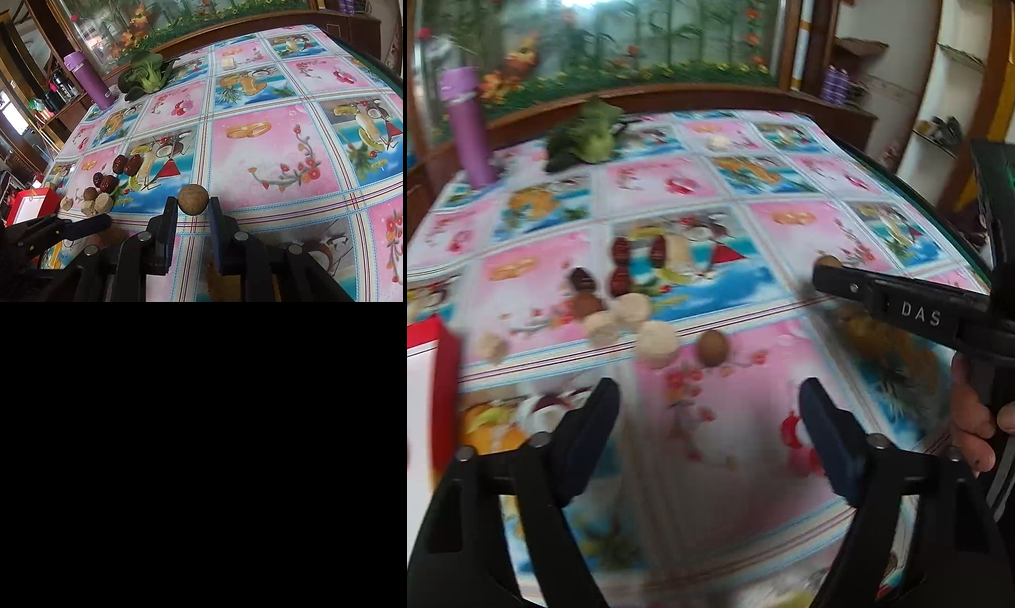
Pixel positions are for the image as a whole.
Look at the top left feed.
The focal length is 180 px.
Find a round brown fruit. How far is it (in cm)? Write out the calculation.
Pixel: (193, 200)
Edge pixels: (184, 213), (201, 186)
Apparent size = sqrt((201 - 184)^2 + (213 - 186)^2) = 32 px
Real size: about 2.2 cm
Depth = focal length * real size / apparent size = 180 * 2.2 / 32 = 12.4 cm
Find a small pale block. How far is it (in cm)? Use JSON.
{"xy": [229, 63], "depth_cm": 36.0}
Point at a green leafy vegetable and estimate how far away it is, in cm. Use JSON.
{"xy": [145, 75], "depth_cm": 37.0}
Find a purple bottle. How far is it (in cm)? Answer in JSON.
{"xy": [90, 81], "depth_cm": 44.5}
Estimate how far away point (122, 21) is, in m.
0.973
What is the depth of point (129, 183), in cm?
22.5
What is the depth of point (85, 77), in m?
0.432
